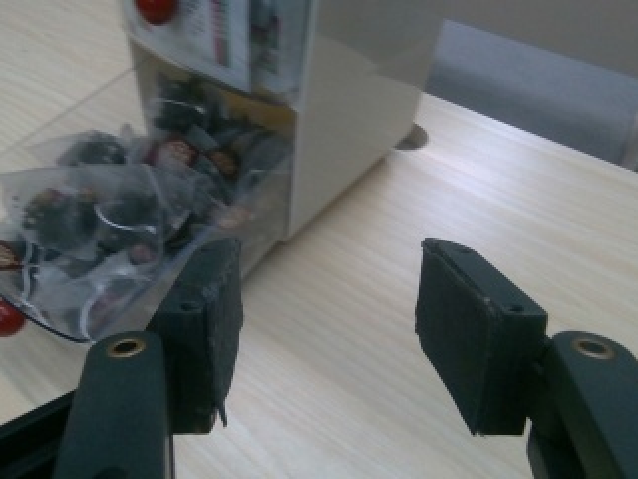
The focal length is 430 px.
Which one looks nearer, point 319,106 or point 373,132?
point 319,106

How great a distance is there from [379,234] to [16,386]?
0.219m

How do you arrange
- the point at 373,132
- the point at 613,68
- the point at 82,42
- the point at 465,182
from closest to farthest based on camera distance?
the point at 373,132
the point at 465,182
the point at 82,42
the point at 613,68

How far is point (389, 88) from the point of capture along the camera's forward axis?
262mm

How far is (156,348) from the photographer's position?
6.5cm

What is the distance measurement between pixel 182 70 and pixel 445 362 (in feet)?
0.711

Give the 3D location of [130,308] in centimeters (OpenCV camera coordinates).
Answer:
(-7.4, 2.7, 16.5)

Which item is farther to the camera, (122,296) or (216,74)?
(216,74)

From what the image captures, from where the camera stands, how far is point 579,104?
166.9 centimetres

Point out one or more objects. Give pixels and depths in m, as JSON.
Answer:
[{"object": "drawer", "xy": [50, 234], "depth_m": 0.195}]

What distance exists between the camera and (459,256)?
0.300ft

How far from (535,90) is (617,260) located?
1646 millimetres

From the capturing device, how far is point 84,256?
0.625 ft

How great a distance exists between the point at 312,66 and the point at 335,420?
159 mm

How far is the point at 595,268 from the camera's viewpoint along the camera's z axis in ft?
0.956

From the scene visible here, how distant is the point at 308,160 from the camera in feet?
0.727

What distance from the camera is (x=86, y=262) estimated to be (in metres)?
0.188

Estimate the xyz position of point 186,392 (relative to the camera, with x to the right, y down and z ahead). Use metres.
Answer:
(-0.023, 0.026, 0.073)
